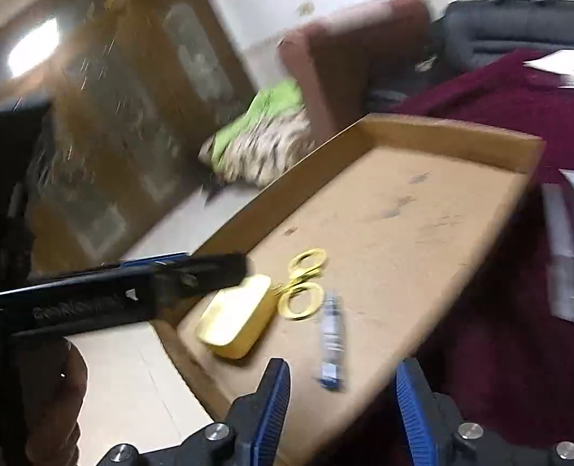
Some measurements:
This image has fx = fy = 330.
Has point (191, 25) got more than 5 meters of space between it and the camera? nope
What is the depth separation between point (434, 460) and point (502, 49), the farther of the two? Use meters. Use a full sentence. The additional distance from the camera to point (502, 49), beyond point (434, 460), is 1.08 meters.
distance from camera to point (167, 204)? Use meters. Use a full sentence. From the viewpoint of this photo, point (167, 204) is 2.93 meters away.
